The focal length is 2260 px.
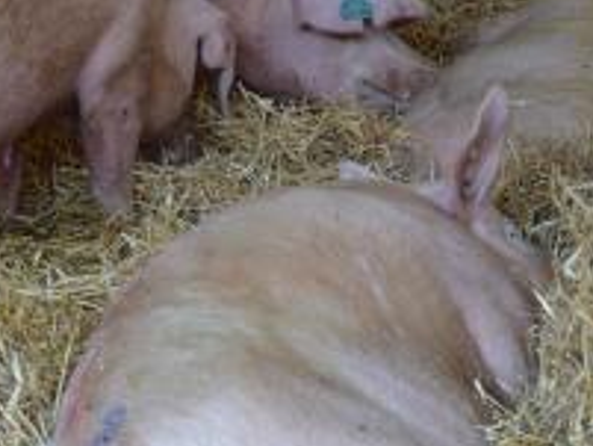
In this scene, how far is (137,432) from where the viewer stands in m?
3.34

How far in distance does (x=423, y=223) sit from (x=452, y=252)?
0.26 feet

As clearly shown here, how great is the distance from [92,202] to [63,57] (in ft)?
1.89

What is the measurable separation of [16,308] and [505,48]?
2169 mm

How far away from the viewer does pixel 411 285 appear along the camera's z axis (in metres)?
4.04

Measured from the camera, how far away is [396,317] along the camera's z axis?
3.92 meters

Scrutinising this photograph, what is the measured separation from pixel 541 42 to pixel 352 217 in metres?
2.16

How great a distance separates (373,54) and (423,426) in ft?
9.13

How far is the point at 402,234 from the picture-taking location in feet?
13.6

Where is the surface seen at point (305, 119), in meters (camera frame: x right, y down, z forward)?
(0.02, -0.27, 5.86)

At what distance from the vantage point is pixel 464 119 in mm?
5635

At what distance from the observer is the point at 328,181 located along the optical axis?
4869 mm

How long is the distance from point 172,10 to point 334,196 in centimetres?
150

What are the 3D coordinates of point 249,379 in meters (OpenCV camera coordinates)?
(-0.07, 0.24, 3.43)

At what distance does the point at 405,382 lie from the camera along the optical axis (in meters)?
3.76

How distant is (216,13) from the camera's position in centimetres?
572

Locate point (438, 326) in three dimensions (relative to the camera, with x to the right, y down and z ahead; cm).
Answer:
(25, 18, 403)

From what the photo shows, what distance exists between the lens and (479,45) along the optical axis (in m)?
6.55
